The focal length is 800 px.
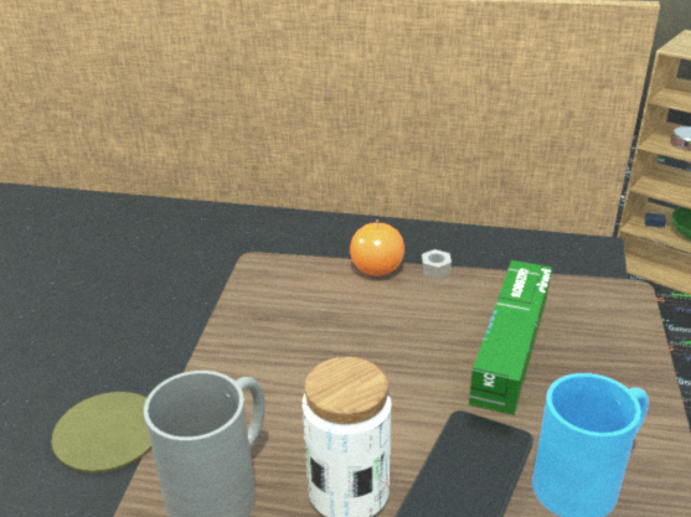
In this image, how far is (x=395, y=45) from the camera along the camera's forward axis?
107.5 cm

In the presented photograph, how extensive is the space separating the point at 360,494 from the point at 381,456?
3.6 centimetres

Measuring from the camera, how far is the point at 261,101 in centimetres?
116.1

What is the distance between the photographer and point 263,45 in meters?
1.113

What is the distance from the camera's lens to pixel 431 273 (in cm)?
92.3

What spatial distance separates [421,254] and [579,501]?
406 mm

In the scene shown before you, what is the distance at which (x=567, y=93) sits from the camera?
106.3cm

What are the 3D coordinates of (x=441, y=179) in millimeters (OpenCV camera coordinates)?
(139, -115, 1169)

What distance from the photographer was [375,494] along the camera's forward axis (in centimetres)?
62.5

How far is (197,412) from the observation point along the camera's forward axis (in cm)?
65.0

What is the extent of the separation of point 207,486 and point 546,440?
265 millimetres

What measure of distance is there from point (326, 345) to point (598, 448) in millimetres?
318

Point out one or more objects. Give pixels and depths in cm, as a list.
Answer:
- coaster [102, 433]: 72.0 cm
- box [510, 339]: 76.0 cm
- jar [347, 438]: 58.0 cm
- nut [436, 264]: 91.7 cm

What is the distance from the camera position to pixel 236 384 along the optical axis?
0.615m

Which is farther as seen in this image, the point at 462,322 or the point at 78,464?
the point at 462,322

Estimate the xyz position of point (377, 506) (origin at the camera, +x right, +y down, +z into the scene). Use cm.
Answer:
(2.6, 20.0, 63.6)
